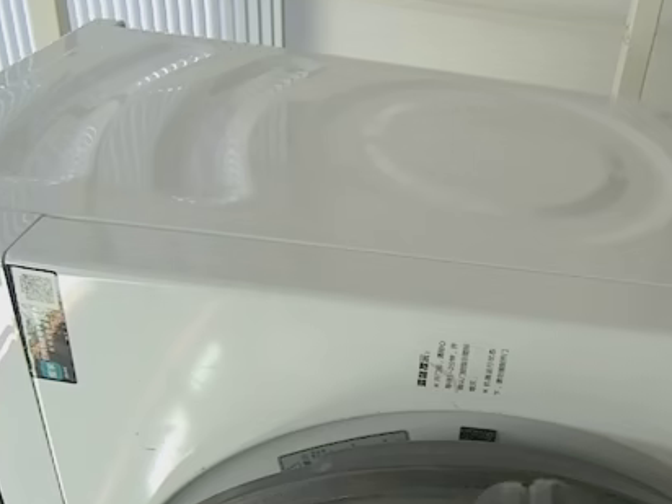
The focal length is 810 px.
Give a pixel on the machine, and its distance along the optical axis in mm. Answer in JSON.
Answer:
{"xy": [504, 281], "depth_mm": 428}

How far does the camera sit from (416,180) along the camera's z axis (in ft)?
1.786

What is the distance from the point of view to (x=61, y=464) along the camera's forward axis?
0.497 metres

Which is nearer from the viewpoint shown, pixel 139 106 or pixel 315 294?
pixel 315 294

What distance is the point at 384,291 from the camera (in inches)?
16.42

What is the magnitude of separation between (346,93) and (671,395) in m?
0.389

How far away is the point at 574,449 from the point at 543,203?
0.171m

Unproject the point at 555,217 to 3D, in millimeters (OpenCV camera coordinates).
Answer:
(137, -23, 502)

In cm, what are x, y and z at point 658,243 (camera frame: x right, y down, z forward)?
(19.5, -0.7, 47.3)

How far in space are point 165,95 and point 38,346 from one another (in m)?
0.258

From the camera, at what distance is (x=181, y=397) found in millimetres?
456

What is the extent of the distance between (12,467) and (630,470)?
0.363m

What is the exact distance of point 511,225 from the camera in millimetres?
486

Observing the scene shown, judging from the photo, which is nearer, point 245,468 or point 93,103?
point 245,468

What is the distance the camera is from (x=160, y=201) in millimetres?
498

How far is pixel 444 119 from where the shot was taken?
2.142 ft

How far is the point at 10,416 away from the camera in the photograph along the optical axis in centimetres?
48.9

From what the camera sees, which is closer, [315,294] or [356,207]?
[315,294]
